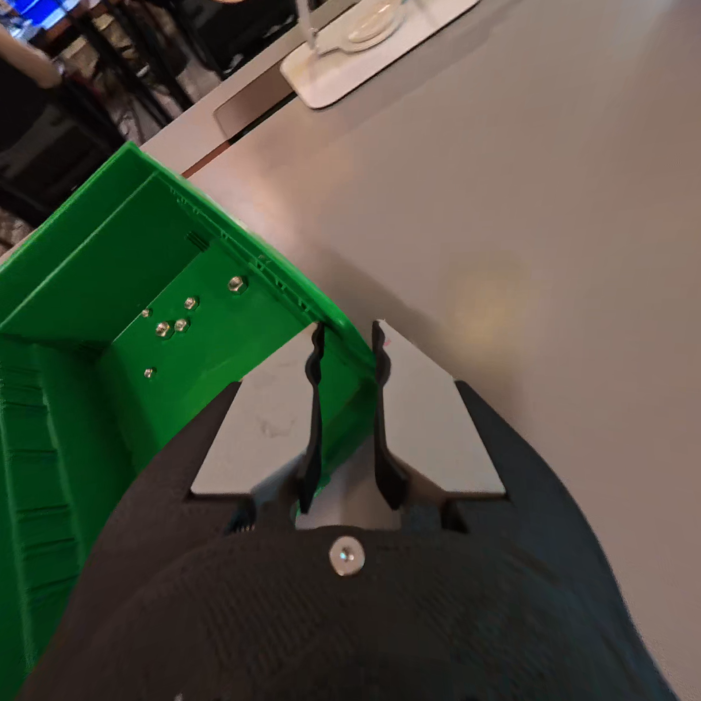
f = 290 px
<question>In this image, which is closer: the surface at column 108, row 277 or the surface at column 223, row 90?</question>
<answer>surface at column 108, row 277</answer>
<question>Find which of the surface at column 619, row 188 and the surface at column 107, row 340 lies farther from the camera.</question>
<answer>surface at column 107, row 340</answer>
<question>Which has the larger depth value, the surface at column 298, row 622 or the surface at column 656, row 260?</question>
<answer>surface at column 656, row 260</answer>
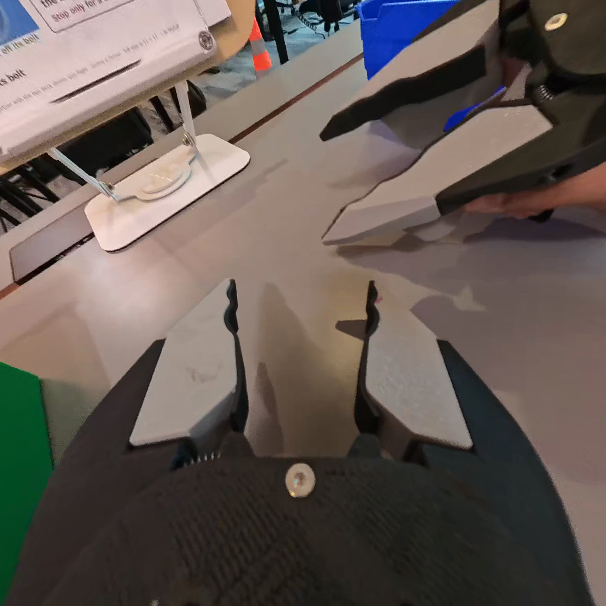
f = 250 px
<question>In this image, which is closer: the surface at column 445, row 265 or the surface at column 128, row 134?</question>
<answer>surface at column 445, row 265</answer>
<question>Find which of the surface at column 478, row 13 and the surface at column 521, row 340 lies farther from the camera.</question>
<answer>surface at column 521, row 340</answer>
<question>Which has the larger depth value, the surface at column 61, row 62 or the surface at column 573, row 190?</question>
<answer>surface at column 61, row 62</answer>
